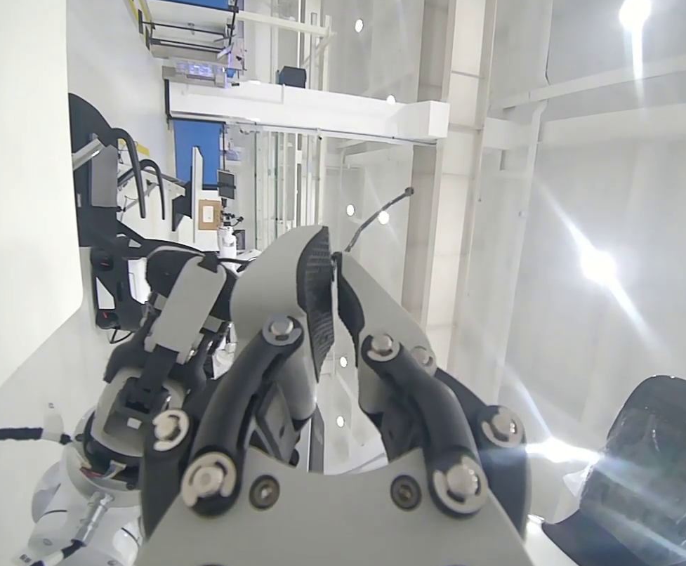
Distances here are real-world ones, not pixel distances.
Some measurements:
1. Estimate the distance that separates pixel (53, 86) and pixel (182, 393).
Roughly 57 cm
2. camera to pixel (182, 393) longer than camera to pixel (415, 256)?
No
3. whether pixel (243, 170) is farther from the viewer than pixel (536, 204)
Yes
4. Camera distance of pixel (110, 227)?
Roughly 109 cm
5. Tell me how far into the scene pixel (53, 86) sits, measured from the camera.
Roughly 45 cm
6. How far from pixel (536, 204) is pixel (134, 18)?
Roughly 472 cm
